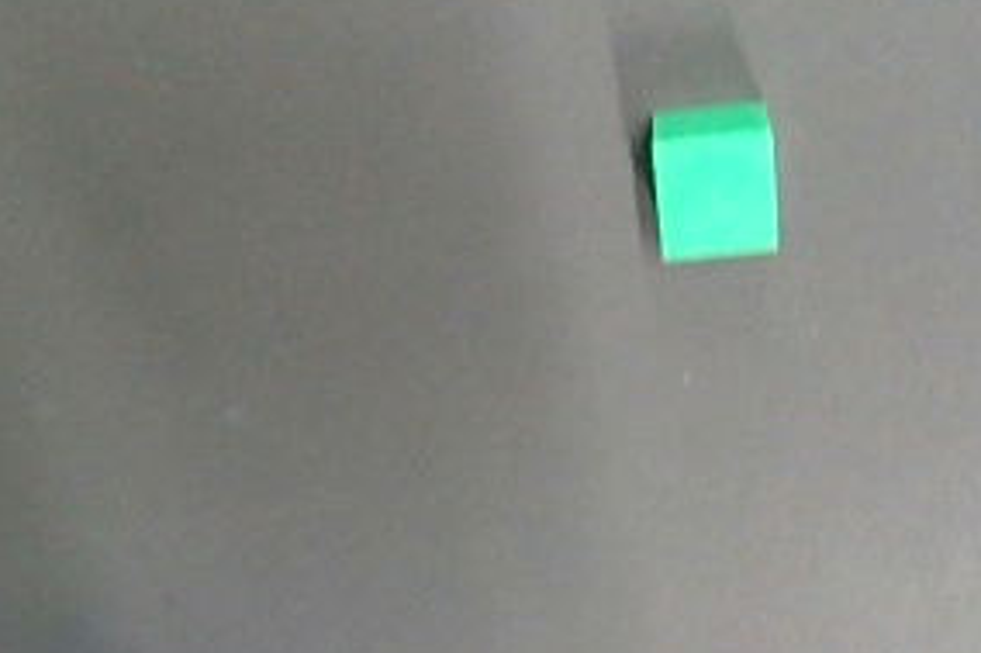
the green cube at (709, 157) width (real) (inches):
1.4
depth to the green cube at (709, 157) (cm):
38.8
